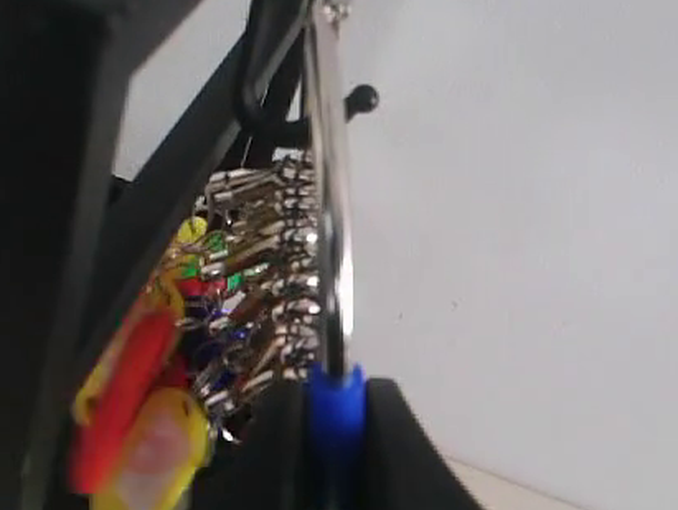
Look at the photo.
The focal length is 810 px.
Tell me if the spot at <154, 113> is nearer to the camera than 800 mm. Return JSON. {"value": true}
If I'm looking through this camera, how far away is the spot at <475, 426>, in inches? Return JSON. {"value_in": 20.9}
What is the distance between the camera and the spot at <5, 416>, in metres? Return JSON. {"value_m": 0.099}
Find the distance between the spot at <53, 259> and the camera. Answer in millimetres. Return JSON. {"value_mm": 80}
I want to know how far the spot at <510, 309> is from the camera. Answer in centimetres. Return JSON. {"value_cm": 46.9}
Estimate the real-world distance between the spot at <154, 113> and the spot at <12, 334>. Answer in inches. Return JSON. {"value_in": 14.1}
